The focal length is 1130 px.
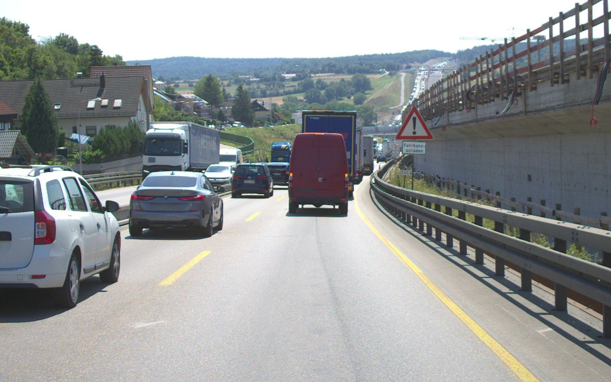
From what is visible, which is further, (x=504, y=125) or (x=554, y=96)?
(x=504, y=125)

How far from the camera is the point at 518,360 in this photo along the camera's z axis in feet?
29.7

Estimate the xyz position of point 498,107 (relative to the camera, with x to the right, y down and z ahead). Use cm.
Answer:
(673, -291, 3927)

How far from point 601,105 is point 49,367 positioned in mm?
18605

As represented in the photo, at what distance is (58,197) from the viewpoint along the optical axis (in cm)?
1189

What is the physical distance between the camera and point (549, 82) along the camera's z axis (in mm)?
29720

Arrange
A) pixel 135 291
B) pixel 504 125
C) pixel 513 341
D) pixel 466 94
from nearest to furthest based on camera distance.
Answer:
pixel 513 341 < pixel 135 291 < pixel 504 125 < pixel 466 94

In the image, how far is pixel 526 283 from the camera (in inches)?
602

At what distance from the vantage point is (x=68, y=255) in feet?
37.8

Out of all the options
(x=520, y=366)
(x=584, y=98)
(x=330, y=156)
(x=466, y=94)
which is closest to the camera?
(x=520, y=366)

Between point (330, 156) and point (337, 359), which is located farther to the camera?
point (330, 156)

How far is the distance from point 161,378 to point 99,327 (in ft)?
9.29

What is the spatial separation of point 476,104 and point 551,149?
353 inches

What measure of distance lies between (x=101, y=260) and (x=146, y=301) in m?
0.84

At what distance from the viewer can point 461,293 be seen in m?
13.9

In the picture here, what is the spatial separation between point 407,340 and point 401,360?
4.36ft

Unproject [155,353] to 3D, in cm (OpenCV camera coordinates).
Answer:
(-124, 133, 927)

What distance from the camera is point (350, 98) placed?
52.7 m

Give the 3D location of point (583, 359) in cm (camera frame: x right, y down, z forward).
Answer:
(226, 136, 914)

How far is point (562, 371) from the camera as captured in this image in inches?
338

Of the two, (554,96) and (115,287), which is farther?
(554,96)

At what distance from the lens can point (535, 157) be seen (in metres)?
38.4

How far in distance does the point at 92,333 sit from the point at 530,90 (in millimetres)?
24208
